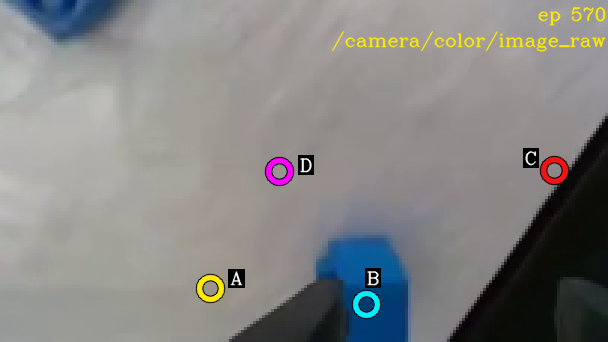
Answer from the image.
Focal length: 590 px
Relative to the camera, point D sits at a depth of 17.8 centimeters.
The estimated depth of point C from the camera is 18.5 centimeters.
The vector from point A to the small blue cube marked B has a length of 5.5 centimeters.
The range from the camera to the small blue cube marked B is 15.6 centimeters.
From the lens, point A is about 18.7 centimeters away.
